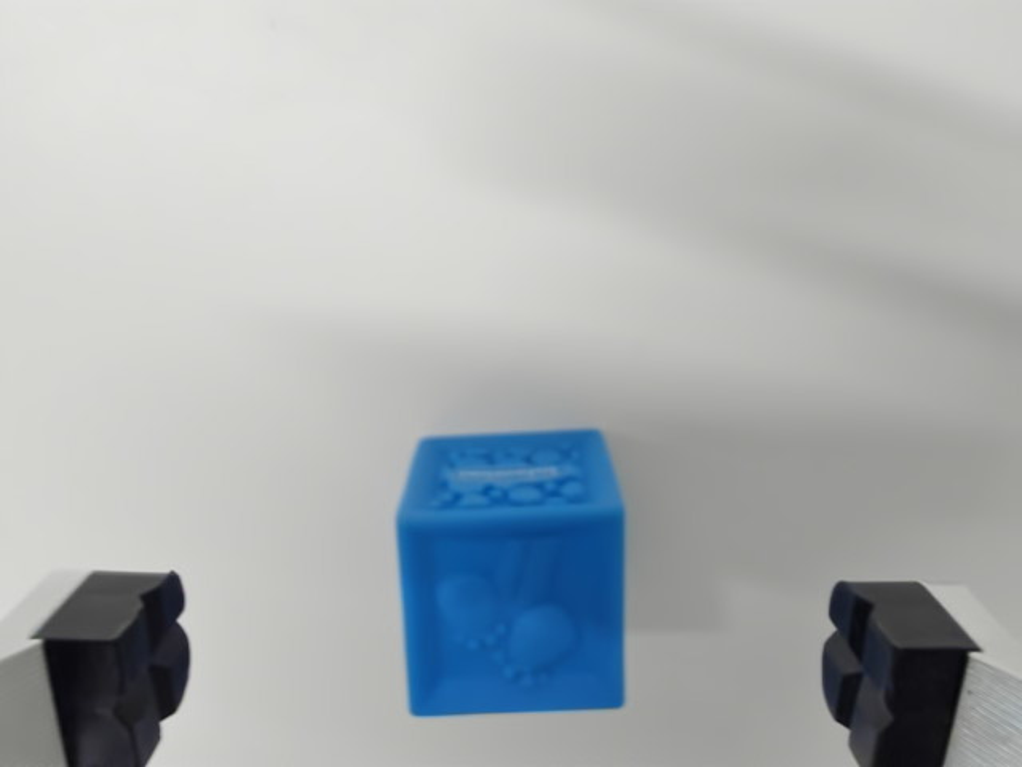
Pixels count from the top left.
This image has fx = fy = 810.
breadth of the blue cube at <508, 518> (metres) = 0.050
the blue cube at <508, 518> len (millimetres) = 71
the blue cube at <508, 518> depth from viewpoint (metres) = 0.180
